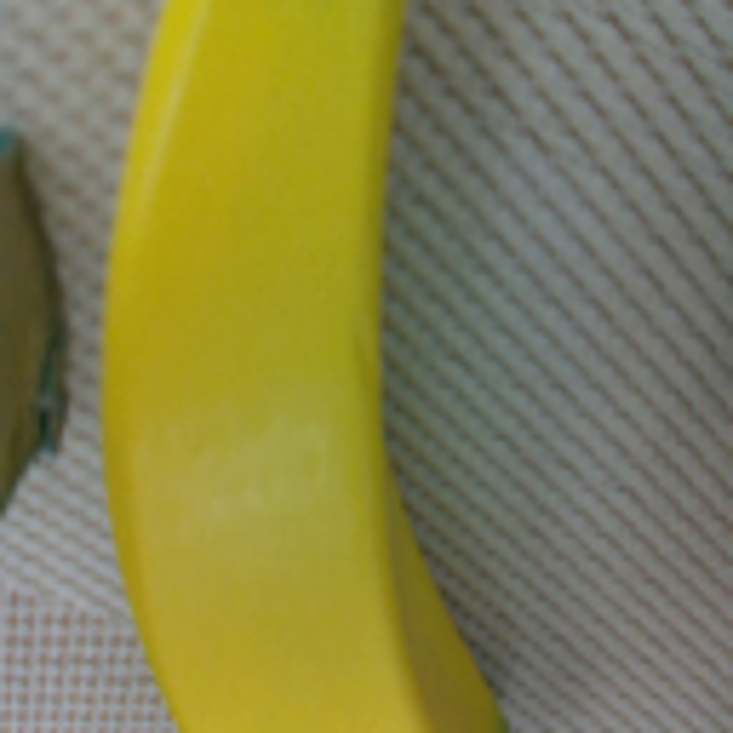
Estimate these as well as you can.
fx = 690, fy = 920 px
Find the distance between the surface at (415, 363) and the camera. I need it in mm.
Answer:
65mm
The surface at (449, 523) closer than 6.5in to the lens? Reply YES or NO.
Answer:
YES
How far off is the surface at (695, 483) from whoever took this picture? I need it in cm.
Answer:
7.2cm
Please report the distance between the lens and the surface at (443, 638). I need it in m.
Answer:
0.073m
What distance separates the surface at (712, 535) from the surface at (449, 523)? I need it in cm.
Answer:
2.8cm
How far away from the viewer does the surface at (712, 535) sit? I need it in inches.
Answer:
2.9in
